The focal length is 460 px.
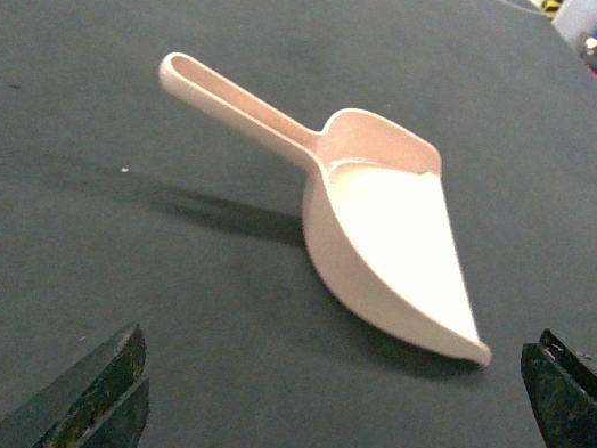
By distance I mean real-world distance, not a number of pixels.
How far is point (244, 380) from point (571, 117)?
0.800 metres

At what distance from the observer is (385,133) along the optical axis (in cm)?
43.9

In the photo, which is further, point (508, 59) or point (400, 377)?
point (508, 59)

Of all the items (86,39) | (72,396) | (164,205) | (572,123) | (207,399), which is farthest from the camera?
(572,123)

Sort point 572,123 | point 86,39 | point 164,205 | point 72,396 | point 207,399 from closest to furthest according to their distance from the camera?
point 72,396
point 207,399
point 164,205
point 86,39
point 572,123

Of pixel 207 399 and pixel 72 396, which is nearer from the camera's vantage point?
pixel 72 396

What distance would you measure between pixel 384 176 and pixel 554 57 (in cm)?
85.6

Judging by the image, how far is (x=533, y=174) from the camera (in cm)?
59.2

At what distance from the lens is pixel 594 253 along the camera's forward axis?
19.94 inches

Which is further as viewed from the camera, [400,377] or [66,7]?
[66,7]

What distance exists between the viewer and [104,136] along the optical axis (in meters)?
0.359

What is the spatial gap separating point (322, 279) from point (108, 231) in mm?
148

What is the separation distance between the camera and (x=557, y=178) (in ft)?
2.001

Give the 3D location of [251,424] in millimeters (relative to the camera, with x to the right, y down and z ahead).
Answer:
(-26, 111, 254)

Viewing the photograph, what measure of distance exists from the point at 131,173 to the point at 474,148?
16.73 inches

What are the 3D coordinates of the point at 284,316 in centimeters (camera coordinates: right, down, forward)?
(-0.9, 6.1, 30.6)

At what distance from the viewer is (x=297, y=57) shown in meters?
0.576

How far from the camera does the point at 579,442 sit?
0.084 metres

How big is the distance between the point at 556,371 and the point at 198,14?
0.577 meters

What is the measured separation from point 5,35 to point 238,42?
9.52 inches

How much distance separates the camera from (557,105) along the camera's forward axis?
82.4cm

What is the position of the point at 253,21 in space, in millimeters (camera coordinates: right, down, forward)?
(-59, -268, 601)

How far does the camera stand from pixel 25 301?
0.254 metres
